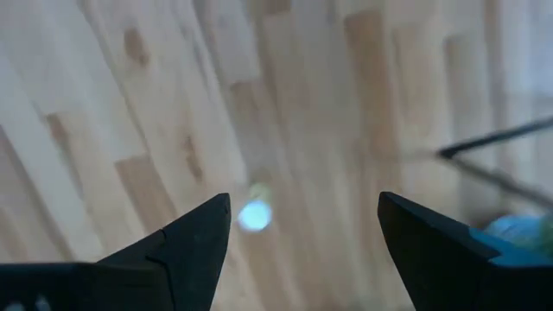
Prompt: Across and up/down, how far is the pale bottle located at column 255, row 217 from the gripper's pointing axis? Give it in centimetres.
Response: left: 3.5 cm / down: 8.3 cm

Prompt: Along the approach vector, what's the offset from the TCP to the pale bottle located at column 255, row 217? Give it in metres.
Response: ~0.118 m

